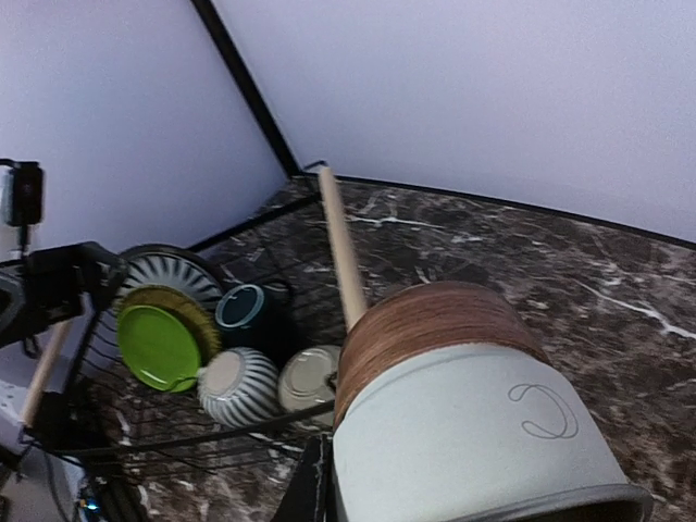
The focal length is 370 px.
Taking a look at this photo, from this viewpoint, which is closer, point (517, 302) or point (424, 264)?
point (517, 302)

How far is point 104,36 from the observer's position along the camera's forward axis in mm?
541

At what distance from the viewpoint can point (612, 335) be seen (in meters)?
0.345

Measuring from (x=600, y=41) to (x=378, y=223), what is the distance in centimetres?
45.9

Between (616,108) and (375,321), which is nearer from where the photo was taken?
(375,321)

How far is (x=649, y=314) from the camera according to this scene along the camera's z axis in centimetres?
33.7

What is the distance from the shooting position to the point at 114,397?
1.937 ft

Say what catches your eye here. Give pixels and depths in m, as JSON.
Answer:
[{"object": "small white cup", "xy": [468, 435], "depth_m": 0.057}]

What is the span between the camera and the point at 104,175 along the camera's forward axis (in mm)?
629

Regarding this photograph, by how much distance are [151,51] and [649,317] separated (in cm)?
95.2

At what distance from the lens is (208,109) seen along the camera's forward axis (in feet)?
2.474

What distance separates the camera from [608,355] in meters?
0.334

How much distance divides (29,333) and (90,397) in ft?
1.670

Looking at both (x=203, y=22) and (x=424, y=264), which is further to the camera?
(x=203, y=22)

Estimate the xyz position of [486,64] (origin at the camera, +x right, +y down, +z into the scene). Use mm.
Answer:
(206, -273, 440)

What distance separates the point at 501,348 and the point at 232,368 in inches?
14.67

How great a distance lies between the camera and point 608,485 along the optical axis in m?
0.046

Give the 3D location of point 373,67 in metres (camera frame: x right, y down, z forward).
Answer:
(0.060, -0.326, 0.569)
